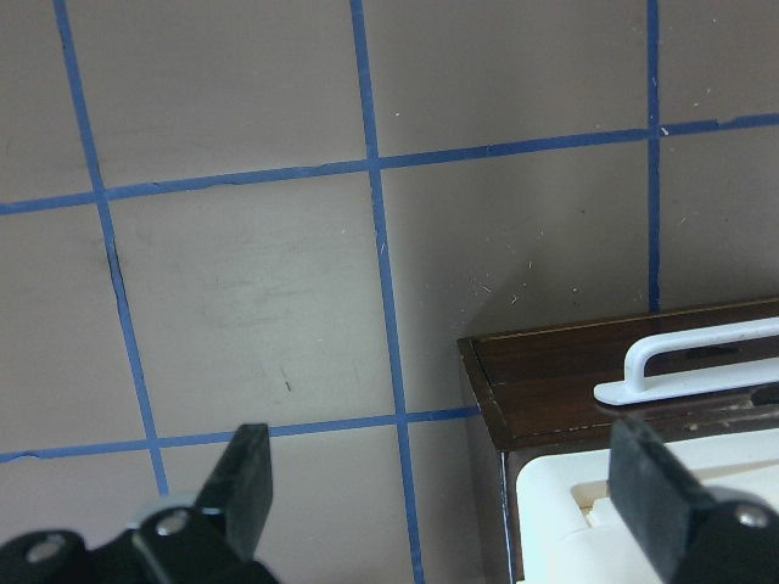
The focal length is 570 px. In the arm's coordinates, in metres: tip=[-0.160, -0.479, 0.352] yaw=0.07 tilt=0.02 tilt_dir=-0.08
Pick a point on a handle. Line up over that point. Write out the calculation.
Handle: pixel (639, 388)
Going straight down, the gripper lands at: (412, 252)
Error right in the image ≈ 0.136 m
Error up in the image ≈ -0.064 m
Image right, in the arm's axes = (cos(yaw), sin(yaw)) = (cos(0.07), sin(0.07)) = (0.998, 0.070)
Image up, in the arm's axes = (-sin(yaw), cos(yaw)) = (-0.070, 0.998)
Move = error right * image right + error up * image up = 0.136 * (0.998, 0.070) + (-0.064) * (-0.070, 0.998) = (0.140, -0.054) m
Target = tip + move = (-0.160, -0.479) + (0.140, -0.054) = (-0.020, -0.533) m
Length of the move = sqrt(0.140^2 + (-0.054)^2) = 0.150 m
Already lined up (within 0.02 m)? 0.150 >= 0.02, so no
